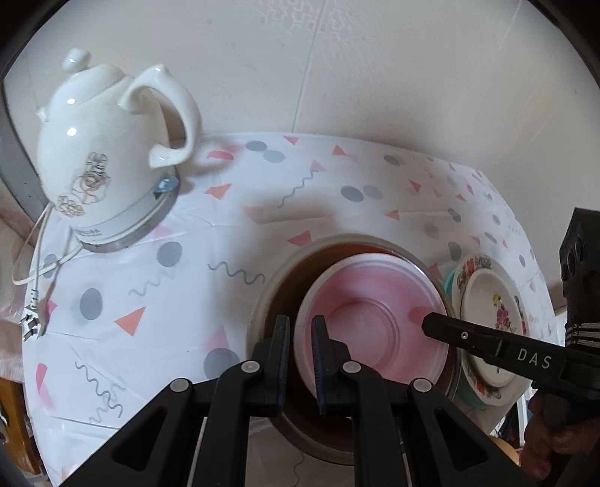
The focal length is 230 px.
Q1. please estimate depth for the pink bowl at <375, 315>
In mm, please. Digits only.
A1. 169

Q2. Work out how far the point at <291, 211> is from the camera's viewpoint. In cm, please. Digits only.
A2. 24.5

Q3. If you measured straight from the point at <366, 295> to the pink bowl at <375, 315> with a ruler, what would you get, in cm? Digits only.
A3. 1.8

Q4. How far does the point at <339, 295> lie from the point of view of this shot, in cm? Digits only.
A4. 16.5

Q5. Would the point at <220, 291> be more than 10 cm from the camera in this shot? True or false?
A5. true

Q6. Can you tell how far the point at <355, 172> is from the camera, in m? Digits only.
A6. 0.307

